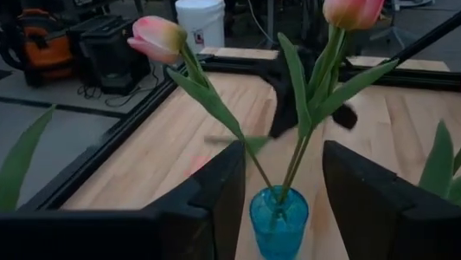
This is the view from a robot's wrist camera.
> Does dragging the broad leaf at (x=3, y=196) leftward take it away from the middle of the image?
yes
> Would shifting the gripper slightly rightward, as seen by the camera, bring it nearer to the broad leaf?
no
